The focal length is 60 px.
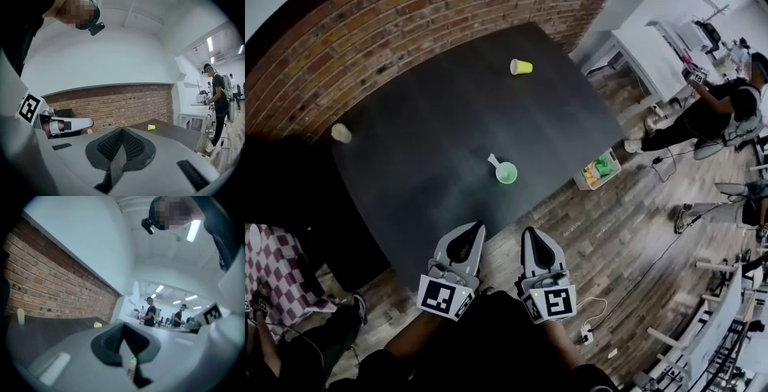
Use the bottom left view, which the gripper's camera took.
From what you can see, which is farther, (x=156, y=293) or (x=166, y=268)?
(x=156, y=293)

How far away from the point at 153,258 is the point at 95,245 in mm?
2163

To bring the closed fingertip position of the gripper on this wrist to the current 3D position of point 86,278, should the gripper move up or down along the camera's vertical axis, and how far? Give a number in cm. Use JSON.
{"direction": "up", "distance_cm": 26.0}

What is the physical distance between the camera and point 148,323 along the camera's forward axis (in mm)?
1416

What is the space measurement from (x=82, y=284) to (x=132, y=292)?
1421 millimetres

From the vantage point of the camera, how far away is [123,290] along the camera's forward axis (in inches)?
64.59

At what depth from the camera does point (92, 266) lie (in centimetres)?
56.6

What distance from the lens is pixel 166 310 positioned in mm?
5404

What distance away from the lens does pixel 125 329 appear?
0.322 feet

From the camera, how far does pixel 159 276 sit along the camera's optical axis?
1.63 m

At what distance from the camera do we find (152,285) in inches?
151.62

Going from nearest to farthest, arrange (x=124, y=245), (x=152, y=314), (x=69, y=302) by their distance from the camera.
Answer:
(x=69, y=302), (x=124, y=245), (x=152, y=314)

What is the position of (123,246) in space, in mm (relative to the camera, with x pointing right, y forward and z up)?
(-1, 1010, 997)

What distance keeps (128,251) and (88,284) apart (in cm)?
125.9

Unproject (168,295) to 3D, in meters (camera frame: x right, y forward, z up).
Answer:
(4.255, 4.637, -0.146)

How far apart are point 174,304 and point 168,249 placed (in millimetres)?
6421

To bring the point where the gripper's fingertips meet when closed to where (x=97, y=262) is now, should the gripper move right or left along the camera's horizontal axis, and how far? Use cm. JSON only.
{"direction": "left", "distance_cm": 32.1}

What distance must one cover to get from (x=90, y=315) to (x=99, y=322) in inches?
7.50

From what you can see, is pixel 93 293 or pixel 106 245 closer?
pixel 106 245

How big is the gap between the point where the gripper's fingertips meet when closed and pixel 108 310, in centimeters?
136.6

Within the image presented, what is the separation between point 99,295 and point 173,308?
7570 mm

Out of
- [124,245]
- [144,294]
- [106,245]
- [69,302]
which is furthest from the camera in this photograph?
[144,294]

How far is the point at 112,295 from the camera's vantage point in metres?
1.43

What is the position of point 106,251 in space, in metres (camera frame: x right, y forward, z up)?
(-0.232, 0.689, 0.593)

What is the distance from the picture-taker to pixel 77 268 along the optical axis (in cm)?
51.1

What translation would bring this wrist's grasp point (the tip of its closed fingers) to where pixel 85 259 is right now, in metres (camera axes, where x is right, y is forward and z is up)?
(-0.390, 0.353, 0.398)
